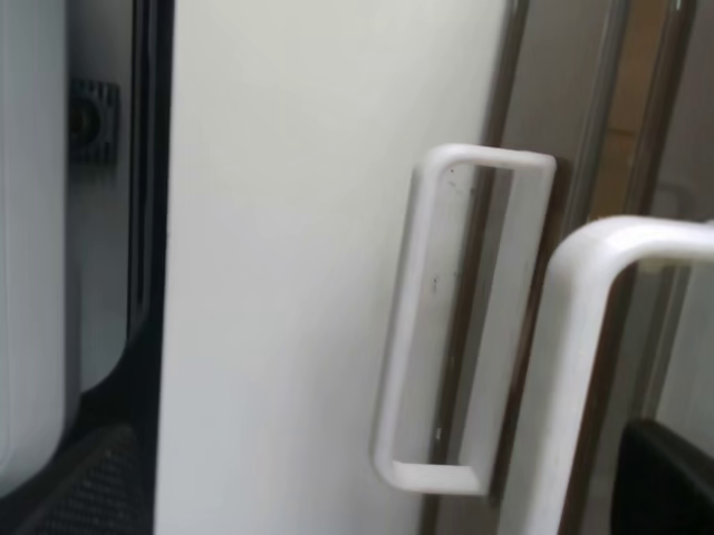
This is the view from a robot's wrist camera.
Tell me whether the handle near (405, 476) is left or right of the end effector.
Right.

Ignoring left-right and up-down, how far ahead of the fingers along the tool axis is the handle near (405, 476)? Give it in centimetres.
6.5 cm.

